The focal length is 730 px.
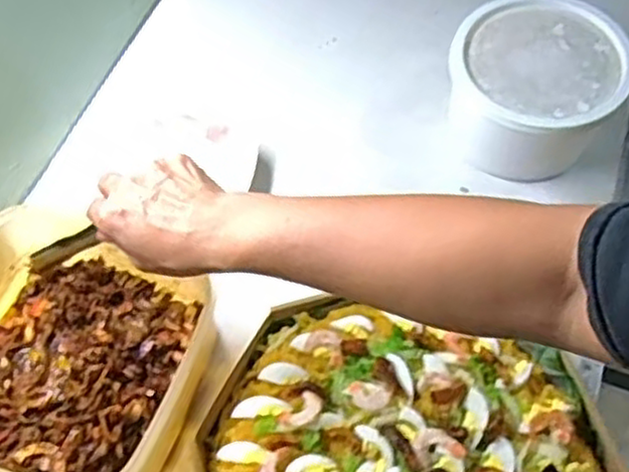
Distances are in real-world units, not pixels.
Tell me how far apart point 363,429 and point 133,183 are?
0.821 feet

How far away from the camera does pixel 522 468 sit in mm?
543

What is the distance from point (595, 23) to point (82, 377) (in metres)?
0.57

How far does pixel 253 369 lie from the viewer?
597 millimetres

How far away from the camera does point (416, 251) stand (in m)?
0.40

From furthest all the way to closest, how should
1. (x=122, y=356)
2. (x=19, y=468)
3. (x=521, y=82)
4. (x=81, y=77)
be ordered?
(x=81, y=77)
(x=521, y=82)
(x=122, y=356)
(x=19, y=468)

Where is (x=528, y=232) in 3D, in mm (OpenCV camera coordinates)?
(107, -1, 371)

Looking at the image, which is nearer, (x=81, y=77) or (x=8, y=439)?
(x=8, y=439)

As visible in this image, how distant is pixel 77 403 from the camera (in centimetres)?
56.9

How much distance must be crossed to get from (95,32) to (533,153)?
1.617 ft

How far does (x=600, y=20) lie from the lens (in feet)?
2.35

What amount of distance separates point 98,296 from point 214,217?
0.23 metres

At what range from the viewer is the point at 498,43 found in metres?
0.71

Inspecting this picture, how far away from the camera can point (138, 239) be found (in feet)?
1.55

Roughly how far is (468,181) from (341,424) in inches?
12.01

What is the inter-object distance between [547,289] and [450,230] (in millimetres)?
58

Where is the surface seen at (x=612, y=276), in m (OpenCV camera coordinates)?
(0.134, 0.018, 0.335)

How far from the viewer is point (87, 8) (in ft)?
2.62

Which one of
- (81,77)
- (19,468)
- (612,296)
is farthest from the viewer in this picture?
(81,77)

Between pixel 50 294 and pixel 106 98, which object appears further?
pixel 106 98

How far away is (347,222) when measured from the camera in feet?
1.40

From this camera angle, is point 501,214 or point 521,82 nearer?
point 501,214

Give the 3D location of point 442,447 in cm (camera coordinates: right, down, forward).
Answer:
(9.5, 15.8, 54.6)
